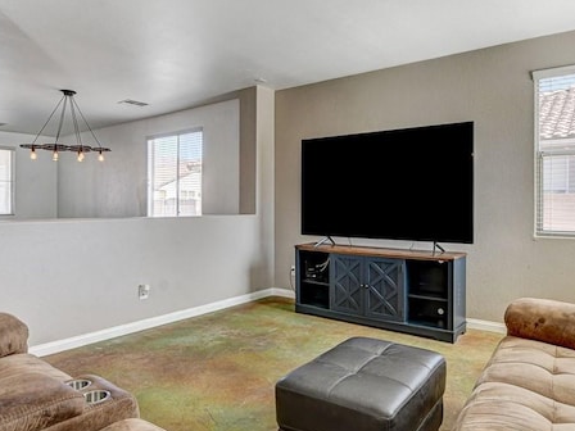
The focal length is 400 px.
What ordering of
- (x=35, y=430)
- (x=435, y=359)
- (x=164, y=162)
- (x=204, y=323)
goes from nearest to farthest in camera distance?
(x=35, y=430), (x=435, y=359), (x=204, y=323), (x=164, y=162)

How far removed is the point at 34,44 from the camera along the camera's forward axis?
12.8ft

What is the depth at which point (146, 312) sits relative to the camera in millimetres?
4124

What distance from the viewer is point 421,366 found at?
186 centimetres

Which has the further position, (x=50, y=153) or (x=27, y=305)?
(x=50, y=153)

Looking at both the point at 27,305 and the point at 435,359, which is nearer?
the point at 435,359

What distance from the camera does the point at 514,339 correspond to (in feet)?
6.83

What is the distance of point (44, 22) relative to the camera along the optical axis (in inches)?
135

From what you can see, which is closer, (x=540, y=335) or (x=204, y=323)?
(x=540, y=335)

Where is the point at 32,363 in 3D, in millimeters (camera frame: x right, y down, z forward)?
(-1122, 656, 1897)

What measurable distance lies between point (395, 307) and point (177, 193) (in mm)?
4223

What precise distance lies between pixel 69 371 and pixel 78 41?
283cm

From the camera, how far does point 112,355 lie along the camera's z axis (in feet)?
11.0

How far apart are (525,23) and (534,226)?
5.56 ft

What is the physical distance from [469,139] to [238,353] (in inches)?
106

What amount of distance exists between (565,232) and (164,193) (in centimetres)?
569

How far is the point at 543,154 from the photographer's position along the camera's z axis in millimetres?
3380

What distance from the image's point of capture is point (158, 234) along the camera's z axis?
422cm

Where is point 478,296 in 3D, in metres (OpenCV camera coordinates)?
(1.81, 0.77, 3.72)

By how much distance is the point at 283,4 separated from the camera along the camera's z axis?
2.95 meters

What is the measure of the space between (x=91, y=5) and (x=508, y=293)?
4.16 meters

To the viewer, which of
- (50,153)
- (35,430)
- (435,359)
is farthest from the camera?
(50,153)

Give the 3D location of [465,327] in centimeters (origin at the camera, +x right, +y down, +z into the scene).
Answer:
(166, 104, 367)
